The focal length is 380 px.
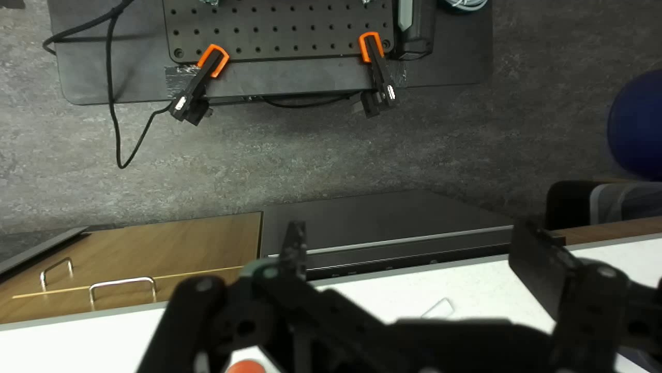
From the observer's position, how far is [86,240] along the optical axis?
1.209m

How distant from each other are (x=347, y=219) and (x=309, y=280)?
16.20 inches

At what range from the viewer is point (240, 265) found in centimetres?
81.1

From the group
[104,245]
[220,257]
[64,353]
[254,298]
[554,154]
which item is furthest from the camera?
[554,154]

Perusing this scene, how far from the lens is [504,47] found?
63.55 inches

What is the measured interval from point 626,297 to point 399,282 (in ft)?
1.817

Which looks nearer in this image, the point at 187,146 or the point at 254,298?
the point at 254,298

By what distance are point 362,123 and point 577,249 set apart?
39.68 inches

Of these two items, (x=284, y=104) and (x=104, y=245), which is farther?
(x=284, y=104)

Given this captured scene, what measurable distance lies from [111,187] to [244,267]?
3.181 ft

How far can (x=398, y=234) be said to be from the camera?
0.872 metres

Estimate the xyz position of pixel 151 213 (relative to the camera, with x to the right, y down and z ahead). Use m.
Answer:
(-0.714, 0.104, 1.500)

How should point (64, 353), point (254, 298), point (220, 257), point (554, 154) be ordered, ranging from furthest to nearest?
point (554, 154)
point (220, 257)
point (64, 353)
point (254, 298)

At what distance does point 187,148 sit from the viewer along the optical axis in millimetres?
1499

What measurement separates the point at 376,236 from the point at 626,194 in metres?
1.019

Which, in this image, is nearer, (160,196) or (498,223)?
(498,223)

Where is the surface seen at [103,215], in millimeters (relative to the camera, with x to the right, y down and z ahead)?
(-891, 110, 1479)

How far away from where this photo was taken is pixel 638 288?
0.115 m

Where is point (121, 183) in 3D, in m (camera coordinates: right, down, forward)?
(-0.822, -0.013, 1.480)

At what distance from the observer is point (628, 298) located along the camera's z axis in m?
0.104

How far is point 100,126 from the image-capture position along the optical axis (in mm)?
1457

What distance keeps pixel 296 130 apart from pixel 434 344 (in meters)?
1.488

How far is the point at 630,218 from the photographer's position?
1.277m
